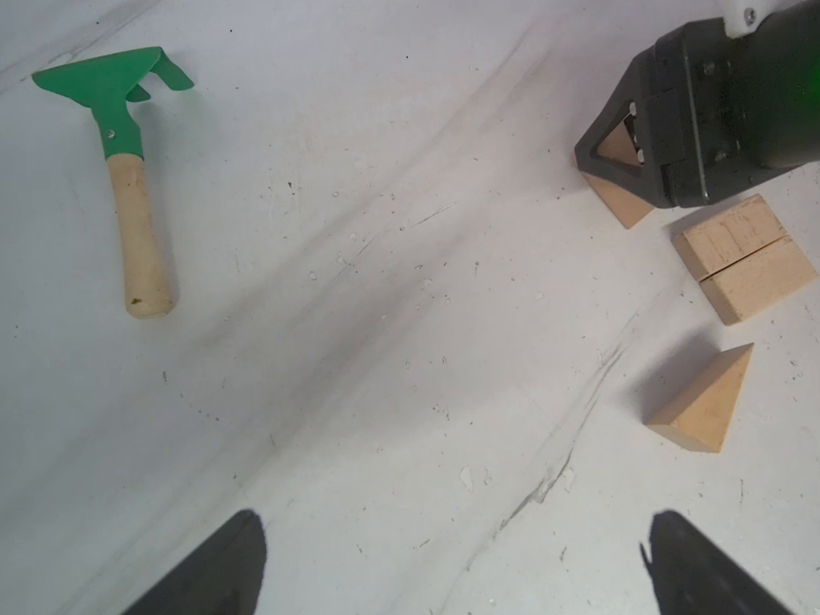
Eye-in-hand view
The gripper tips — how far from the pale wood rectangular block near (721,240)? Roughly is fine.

9 inches

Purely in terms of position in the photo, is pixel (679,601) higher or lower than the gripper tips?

lower

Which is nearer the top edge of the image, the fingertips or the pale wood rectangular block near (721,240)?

the pale wood rectangular block near (721,240)

